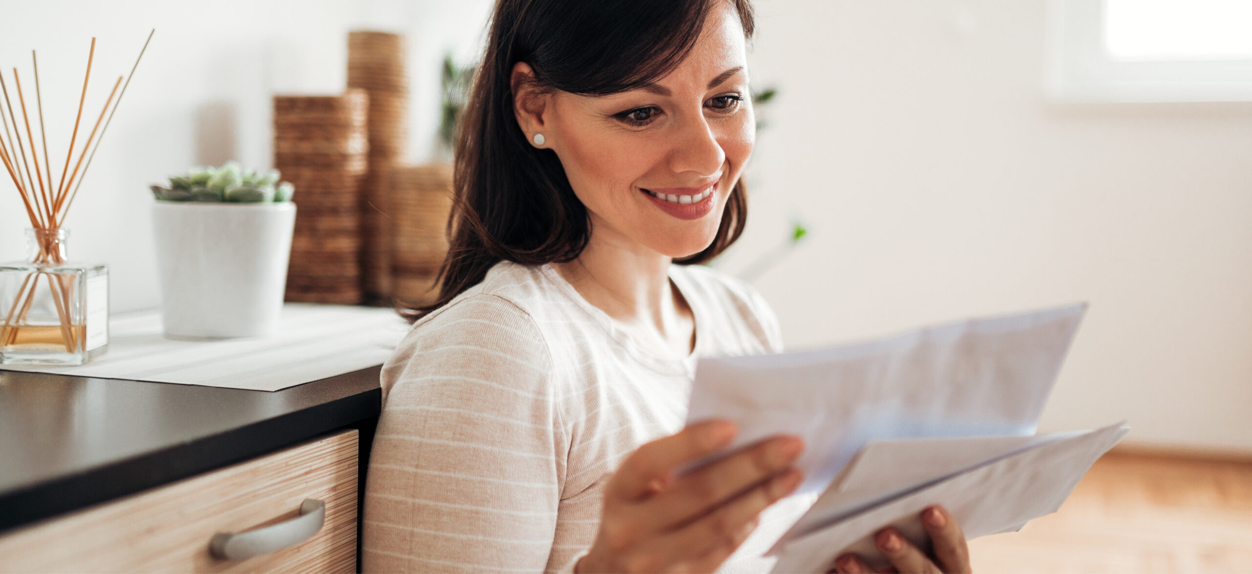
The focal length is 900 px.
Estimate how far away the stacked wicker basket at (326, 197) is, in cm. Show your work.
Opposite edges: (321, 96), (321, 302)
Physical span ≈ 34.0 cm
Span in the image = 302 − 96 = 206 px
Depth = focal length × physical span ÷ span in the image = 900 × 34.0 ÷ 206 = 148.5 cm
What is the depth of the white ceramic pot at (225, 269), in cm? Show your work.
Opposite edges: (157, 267), (288, 267)
Physical span ≈ 15.9 cm
Span in the image = 288 − 157 = 131 px
Depth = focal length × physical span ÷ span in the image = 900 × 15.9 ÷ 131 = 109.2 cm
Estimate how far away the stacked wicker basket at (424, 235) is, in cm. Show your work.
Opposite edges: (422, 165), (420, 306)
Physical span ≈ 25.2 cm
Span in the image = √((422 − 420)² + (306 − 165)²) = 141 px
Depth = focal length × physical span ÷ span in the image = 900 × 25.2 ÷ 141 = 160.9 cm
